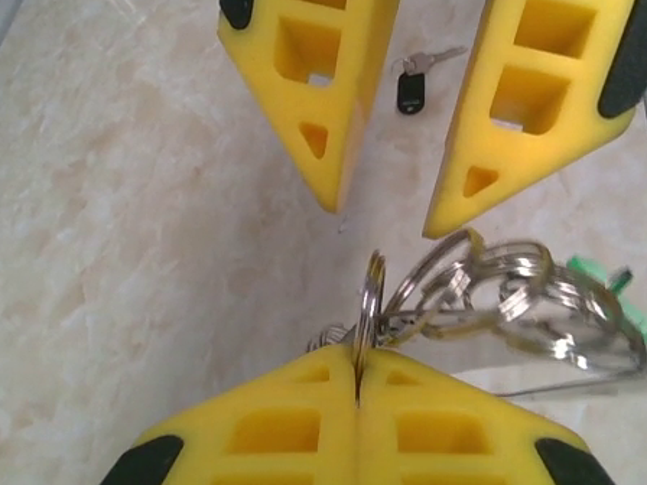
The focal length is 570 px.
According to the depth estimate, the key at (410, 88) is forty-six centimetres from the camera.
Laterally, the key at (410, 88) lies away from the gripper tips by four centimetres right.
